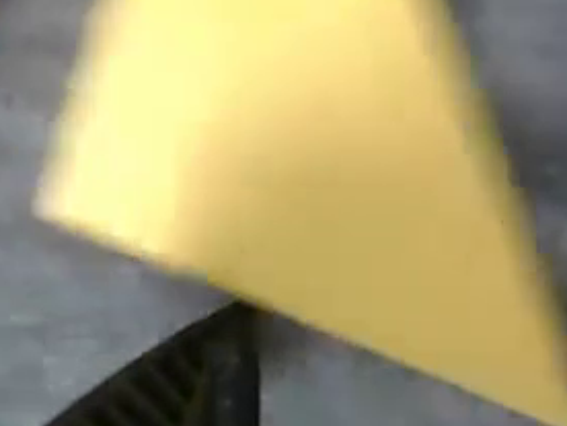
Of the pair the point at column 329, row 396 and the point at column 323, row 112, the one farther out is the point at column 329, row 396.
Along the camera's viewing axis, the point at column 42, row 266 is 118 mm out.
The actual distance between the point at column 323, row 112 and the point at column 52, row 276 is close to 41 mm.
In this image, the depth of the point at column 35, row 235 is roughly 116 mm.
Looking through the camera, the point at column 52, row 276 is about 119 mm away.
